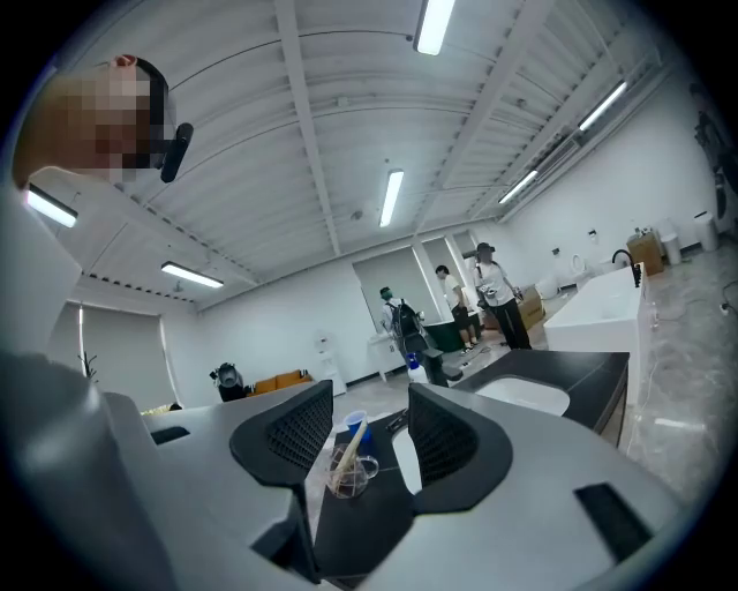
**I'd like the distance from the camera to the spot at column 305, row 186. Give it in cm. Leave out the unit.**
183.9

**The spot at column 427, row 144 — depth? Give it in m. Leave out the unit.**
1.738

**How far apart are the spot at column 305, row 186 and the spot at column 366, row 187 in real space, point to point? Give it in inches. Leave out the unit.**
33.9

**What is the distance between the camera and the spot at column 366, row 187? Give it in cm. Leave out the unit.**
223.8

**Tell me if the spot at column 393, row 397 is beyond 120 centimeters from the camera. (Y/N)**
Y.

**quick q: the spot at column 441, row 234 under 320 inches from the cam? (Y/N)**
Y.

